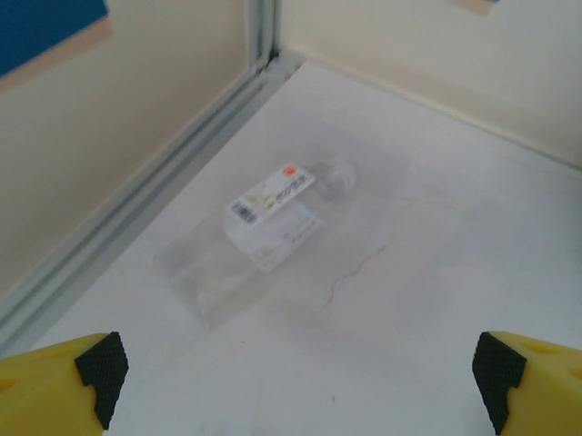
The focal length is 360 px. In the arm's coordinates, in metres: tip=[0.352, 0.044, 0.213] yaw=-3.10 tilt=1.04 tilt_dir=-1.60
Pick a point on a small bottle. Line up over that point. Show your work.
Small bottle: pixel (239, 244)
Going straight down, the gripper lands at: (266, 415)
Gap right in the image: about -0.030 m
Gap up in the image: about 0.140 m
Image right, in the arm's axes = (cos(yaw), sin(yaw)) = (cos(-3.10), sin(-3.10)) = (-0.999, -0.042)
Image up, in the arm's axes = (-sin(yaw), cos(yaw)) = (0.042, -0.999)
Move = gap right * image right + gap up * image up = -0.030 * (-0.999, -0.042) + 0.140 * (0.042, -0.999) = (0.036, -0.139) m
Goal = tip + move = (0.352, 0.044) + (0.036, -0.139) = (0.388, -0.095) m
Length of the move = sqrt(0.036^2 + (-0.139)^2) = 0.144 m
Lined up before moving (within 0.02 m)? 0.144 >= 0.02, so no
